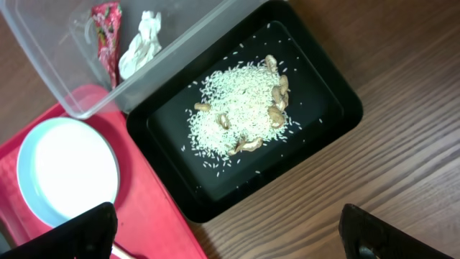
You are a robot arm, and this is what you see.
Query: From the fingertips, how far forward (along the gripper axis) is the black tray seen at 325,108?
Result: roughly 23 centimetres
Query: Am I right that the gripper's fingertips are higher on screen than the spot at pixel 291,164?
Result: no
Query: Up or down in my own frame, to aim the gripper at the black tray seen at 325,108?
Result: down
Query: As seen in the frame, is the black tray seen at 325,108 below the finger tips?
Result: no
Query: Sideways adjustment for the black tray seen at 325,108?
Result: right by 13 centimetres
